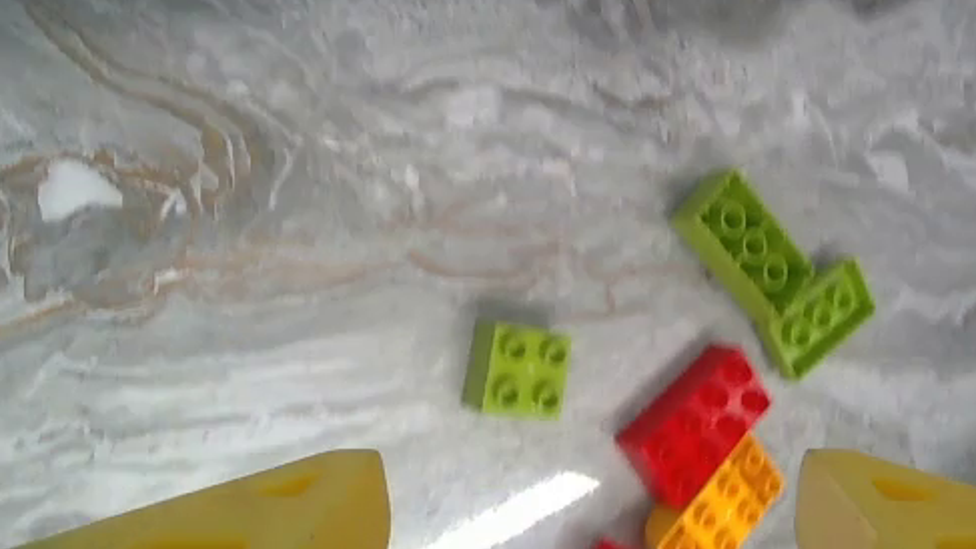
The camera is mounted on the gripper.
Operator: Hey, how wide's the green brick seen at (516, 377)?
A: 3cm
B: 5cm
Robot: A
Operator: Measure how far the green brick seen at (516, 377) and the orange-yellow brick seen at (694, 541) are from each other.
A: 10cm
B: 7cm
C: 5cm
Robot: A
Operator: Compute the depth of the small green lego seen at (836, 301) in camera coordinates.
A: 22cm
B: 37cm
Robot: B
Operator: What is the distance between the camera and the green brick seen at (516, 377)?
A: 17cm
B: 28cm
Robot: B
